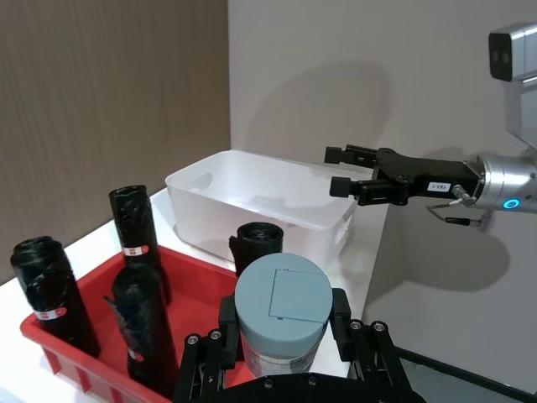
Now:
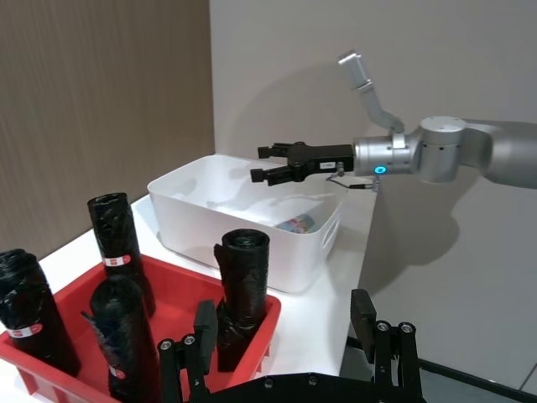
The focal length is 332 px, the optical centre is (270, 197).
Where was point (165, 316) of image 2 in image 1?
[181, 305]
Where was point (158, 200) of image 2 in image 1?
[175, 193]
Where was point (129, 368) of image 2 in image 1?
[147, 351]
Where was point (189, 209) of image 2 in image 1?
[205, 202]
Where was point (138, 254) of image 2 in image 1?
[155, 245]
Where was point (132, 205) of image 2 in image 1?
[150, 197]
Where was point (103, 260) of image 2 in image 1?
[123, 250]
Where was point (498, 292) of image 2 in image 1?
[515, 294]
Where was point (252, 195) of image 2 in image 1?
[268, 191]
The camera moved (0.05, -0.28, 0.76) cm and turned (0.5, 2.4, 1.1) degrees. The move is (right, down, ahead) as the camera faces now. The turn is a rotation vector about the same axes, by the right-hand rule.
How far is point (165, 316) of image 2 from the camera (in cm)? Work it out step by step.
In image 1: (181, 305)
Lens distortion: small
Without the rotation = (181, 305) rotated by (-0.5, -2.4, -1.1) degrees = (168, 311)
Shift in y = 311 - 316 = -5 px, too small to triangulate
Estimated depth ~ 43.6 cm
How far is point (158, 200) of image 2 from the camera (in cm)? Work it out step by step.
In image 1: (175, 193)
Lens distortion: small
Without the rotation = (175, 193) rotated by (-0.5, -2.4, -1.1) degrees = (160, 198)
Shift in x = 160 - 158 = 2 px, too small to triangulate
Estimated depth ~ 51.8 cm
